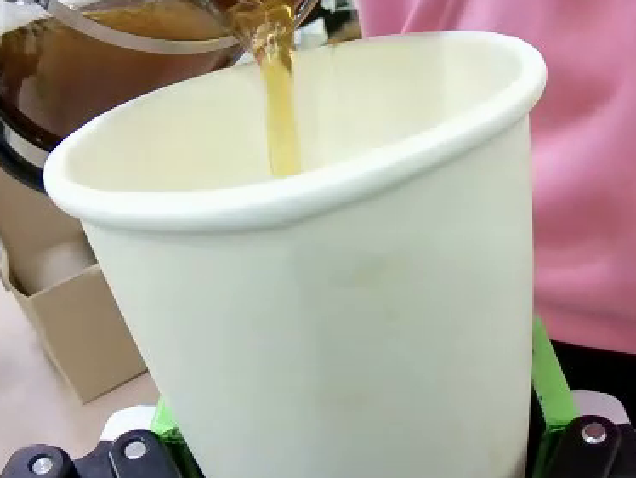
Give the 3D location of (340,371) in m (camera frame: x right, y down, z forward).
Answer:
(0.003, 0.018, 0.083)

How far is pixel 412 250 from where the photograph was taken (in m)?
0.076

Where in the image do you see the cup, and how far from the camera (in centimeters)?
(329, 330), 7.9 centimeters

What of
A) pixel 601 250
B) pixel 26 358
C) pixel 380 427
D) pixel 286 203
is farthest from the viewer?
pixel 26 358

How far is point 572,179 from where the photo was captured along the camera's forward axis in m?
0.290

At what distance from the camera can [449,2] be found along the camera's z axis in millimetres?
311

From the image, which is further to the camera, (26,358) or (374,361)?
(26,358)

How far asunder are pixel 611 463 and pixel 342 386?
0.054m

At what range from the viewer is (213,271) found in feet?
0.247

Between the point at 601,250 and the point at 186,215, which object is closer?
the point at 186,215

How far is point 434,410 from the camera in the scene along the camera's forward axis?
0.296 feet

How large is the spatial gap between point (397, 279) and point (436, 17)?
0.920 ft

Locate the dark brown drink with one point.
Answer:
(279, 99)

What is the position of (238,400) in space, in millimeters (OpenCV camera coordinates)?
(-12, 24, 89)

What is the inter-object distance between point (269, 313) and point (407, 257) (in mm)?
19

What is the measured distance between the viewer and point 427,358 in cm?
8.5

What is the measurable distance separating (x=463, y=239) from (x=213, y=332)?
0.035m

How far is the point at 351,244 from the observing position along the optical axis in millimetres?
73

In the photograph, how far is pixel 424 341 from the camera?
0.083 m
